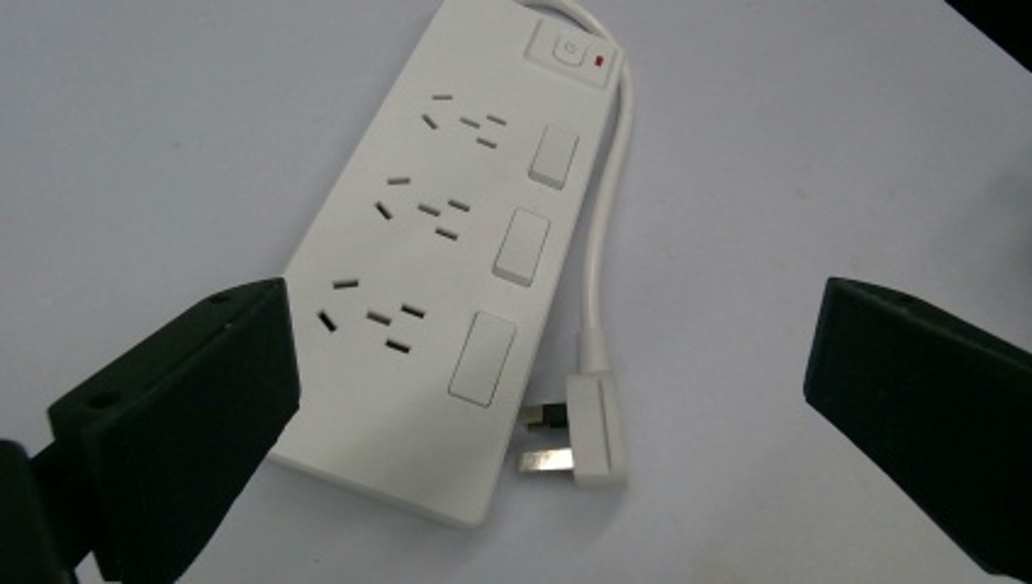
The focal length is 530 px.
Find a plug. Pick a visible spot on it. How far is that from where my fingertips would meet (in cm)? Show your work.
Where the fingertips would meet: at (563, 301), depth ~ 11.2 cm
Plug: at (592, 456), depth ~ 15.6 cm
Ahead = object depth - fingertip depth = 15.6 - 11.2 = 4.4 cm
Right of the fingertips ~ 1.3 cm
Down from the fingertips ~ 4.7 cm
Total distance = sqrt(ahead**2 + right**2 + down**2) = sqrt(4.4**2 + 1.3**2 + 4.7**2) = 6.6 cm
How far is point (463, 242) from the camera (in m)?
0.185
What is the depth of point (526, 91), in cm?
21.8
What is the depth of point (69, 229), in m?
0.183
